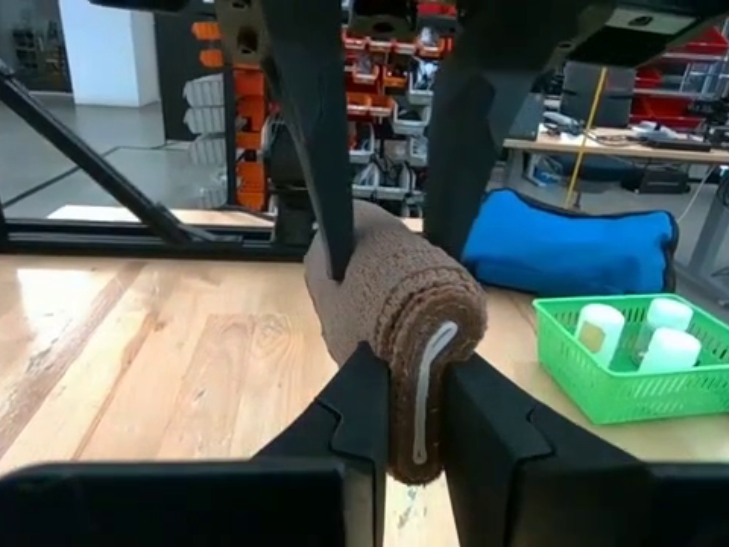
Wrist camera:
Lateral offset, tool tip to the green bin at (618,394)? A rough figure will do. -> Right by 175 mm
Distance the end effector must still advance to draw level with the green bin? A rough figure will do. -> 203 mm
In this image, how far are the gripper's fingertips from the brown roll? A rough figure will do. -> 19 mm
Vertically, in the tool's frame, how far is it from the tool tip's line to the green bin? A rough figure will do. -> Down by 148 mm
